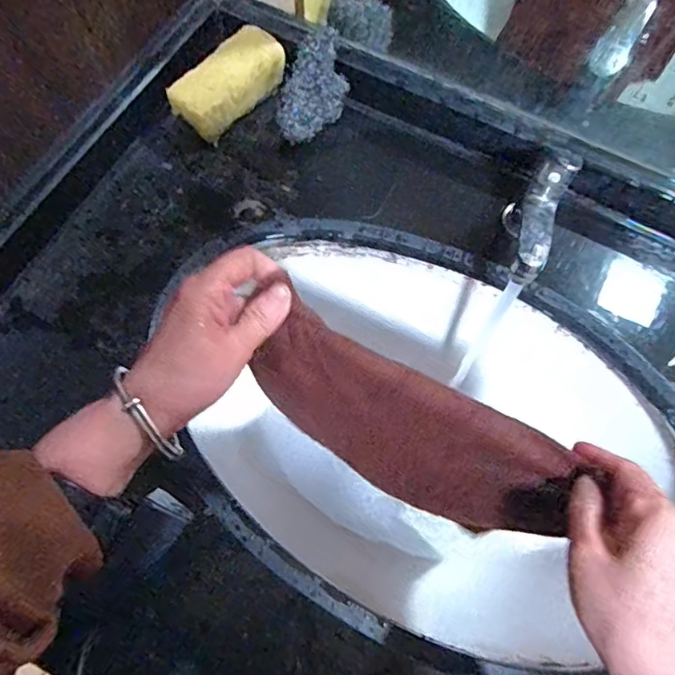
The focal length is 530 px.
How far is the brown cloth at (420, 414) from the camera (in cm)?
36.8
